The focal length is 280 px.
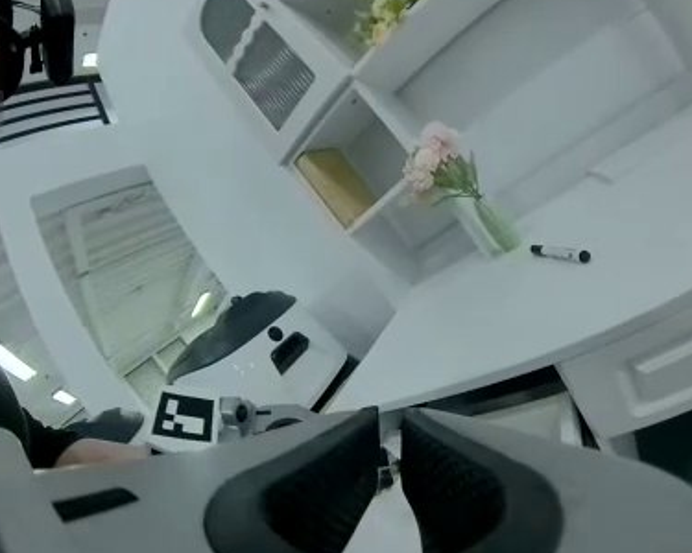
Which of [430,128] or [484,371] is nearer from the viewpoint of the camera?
[484,371]

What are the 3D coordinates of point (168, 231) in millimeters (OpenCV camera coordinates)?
(-2082, -510, 3006)

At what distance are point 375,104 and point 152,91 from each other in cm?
170.3

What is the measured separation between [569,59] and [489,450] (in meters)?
0.886

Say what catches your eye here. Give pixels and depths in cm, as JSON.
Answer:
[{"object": "marker", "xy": [560, 253], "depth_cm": 33.5}]

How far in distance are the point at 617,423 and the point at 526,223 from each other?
1.656 ft

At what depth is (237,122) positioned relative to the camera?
1.123 metres

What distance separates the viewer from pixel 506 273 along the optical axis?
1.472 feet

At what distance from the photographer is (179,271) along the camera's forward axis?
13.420 ft

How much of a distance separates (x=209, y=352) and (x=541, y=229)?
38.05 inches

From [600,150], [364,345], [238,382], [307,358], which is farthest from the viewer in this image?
[364,345]

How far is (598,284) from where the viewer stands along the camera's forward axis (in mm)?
238

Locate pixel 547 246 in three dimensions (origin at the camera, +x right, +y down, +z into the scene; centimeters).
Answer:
(32.3, -4.8, 37.5)

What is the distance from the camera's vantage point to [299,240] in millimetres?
1229

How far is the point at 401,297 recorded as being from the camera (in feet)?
2.532

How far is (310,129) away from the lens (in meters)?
0.660

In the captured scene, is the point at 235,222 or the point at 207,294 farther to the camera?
the point at 207,294

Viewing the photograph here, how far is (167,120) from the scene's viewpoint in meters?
1.395
